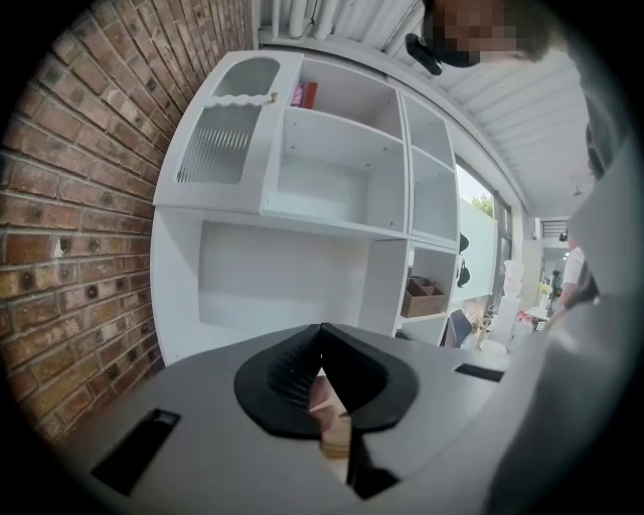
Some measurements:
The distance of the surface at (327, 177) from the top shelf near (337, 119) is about 10.3 inches.
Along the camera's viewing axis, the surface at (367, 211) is 24.8 inches out.
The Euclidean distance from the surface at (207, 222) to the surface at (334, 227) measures 21.4 inches.
